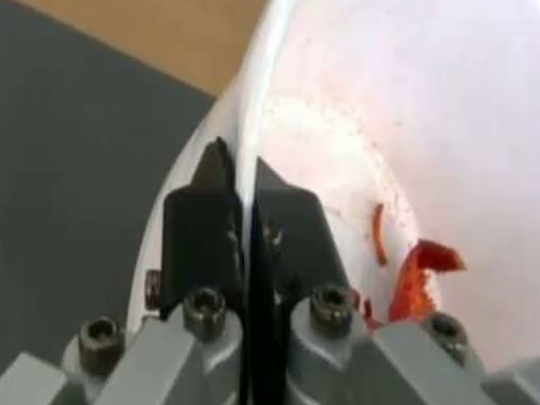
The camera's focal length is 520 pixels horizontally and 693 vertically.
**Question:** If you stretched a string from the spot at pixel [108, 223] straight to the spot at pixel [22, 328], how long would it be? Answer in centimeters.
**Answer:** 9cm.

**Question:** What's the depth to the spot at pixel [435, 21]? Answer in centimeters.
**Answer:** 22cm.

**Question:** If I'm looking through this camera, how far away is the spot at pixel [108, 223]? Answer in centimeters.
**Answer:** 37cm.

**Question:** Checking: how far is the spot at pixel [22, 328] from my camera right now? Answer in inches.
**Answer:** 12in.

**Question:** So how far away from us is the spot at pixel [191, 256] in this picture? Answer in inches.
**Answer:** 4in.

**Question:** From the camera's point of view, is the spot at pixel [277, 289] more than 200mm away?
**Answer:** No.

